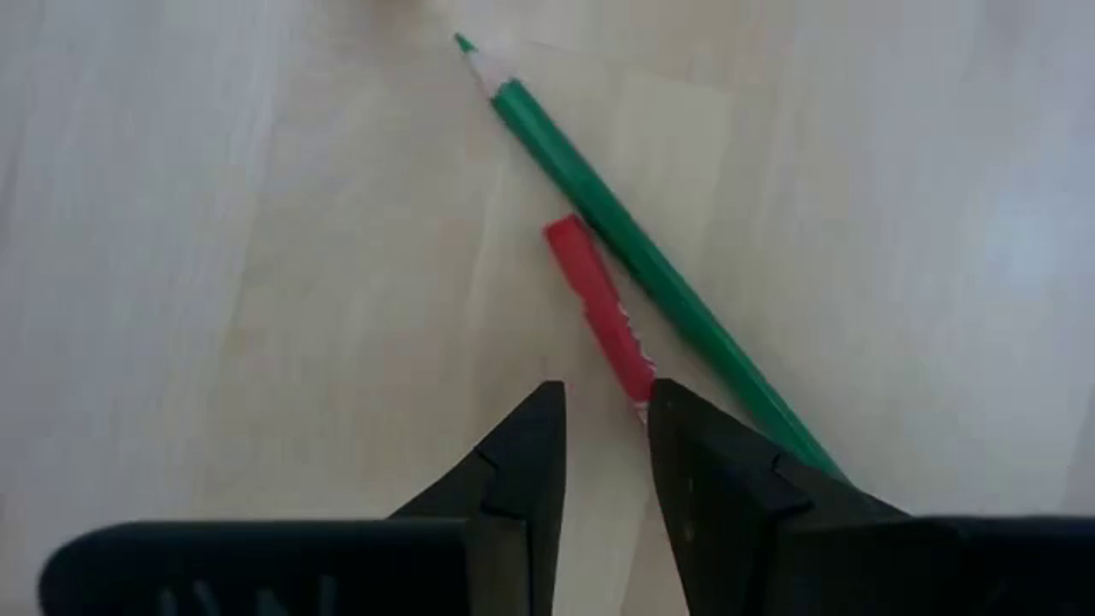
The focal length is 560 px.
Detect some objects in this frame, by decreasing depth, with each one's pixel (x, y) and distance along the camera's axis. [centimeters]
red marker: [568, 238], 11.7 cm
green colored pencil: [509, 96], 11.4 cm

